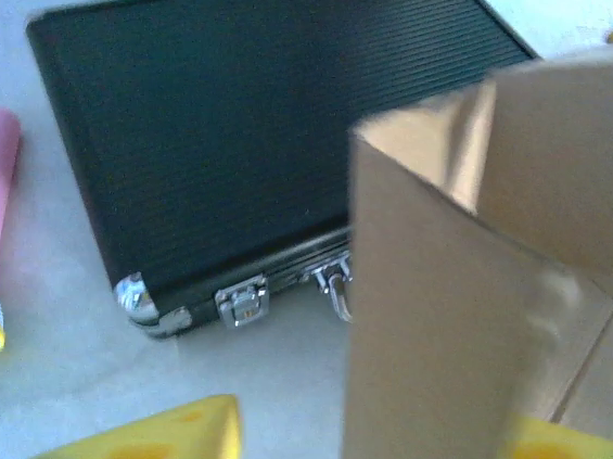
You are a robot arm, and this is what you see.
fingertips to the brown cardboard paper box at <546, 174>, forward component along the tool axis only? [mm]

40 millimeters ahead.

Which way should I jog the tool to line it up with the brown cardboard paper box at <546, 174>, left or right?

Right, I think.

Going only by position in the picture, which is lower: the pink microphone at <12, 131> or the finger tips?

In the picture, the finger tips appear lower than the pink microphone at <12, 131>.

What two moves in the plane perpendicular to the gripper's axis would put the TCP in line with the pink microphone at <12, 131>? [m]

The in-plane displacement from the gripper axis to the pink microphone at <12, 131> amounts to 0.204 meters to the left and 0.027 meters up.

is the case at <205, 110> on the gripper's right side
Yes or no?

no

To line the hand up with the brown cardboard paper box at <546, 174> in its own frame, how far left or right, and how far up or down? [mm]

The sideways and vertical offset from the gripper's axis to the brown cardboard paper box at <546, 174> is 55 millimeters to the right and 43 millimeters up.

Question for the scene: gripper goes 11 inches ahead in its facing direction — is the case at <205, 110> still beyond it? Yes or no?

no

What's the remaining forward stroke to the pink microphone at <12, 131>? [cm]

That'd be 20.8 centimeters.

